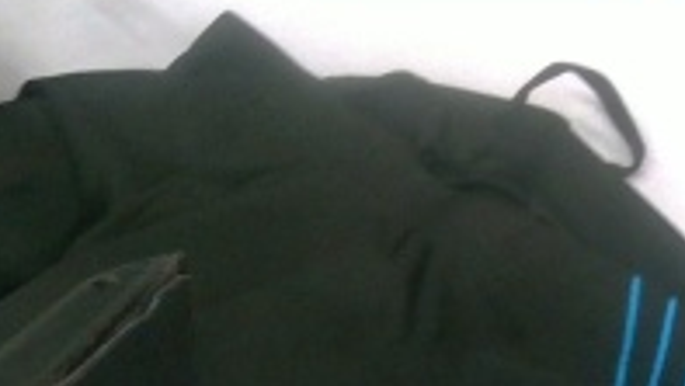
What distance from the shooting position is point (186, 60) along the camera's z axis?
1.272 ft

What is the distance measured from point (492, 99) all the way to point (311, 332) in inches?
5.32

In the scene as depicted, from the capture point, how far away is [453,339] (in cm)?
24.7

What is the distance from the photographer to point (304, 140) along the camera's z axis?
13.03 inches

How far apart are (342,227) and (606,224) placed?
0.324ft

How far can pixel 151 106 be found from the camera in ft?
1.20

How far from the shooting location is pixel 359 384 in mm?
241

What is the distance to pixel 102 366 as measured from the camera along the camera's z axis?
2.91 inches

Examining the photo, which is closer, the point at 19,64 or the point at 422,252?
the point at 422,252

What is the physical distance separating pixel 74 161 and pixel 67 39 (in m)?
0.12

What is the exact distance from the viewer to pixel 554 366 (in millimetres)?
232

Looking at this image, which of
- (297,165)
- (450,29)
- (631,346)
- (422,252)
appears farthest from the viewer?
(450,29)

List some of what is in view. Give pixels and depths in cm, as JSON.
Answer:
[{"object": "lettered cloth", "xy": [363, 269], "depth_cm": 27.5}]

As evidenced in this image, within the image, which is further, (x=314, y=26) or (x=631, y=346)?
(x=314, y=26)

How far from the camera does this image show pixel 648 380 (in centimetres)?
21.9

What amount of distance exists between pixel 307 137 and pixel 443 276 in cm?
9.7

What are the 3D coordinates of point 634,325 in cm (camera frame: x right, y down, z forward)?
(9.4, 4.3, 23.2)

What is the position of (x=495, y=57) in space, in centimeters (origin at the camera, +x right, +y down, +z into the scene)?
(7.4, -6.4, 36.1)
